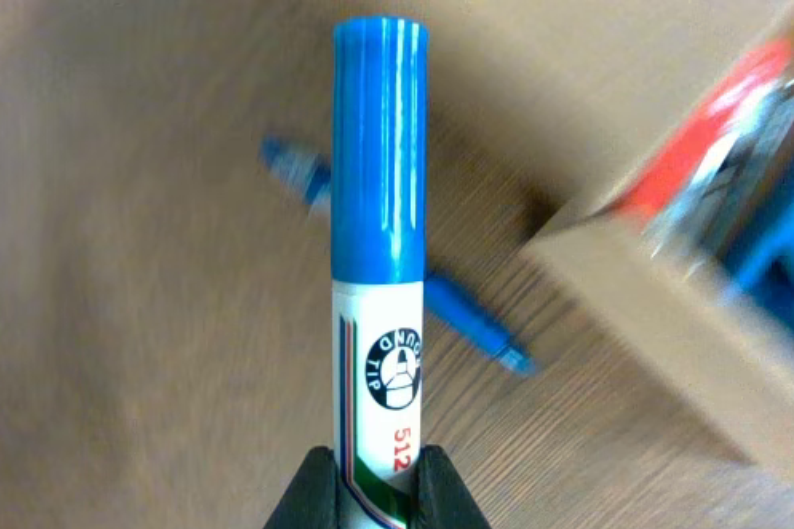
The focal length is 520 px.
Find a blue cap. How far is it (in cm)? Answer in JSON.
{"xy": [379, 106], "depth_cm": 7.6}
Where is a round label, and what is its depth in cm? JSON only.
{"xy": [393, 357], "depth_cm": 8.0}
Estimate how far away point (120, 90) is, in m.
0.230
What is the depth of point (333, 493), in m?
0.076
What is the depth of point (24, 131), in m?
0.234
